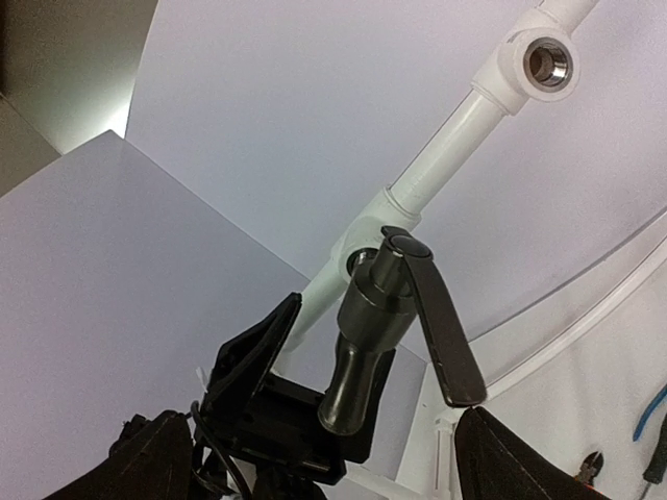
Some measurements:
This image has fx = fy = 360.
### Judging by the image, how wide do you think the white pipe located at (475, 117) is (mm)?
Edge to edge, the white pipe located at (475, 117) spans 24 mm.

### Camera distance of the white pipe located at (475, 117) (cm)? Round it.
The white pipe located at (475, 117) sits 19 cm from the camera.

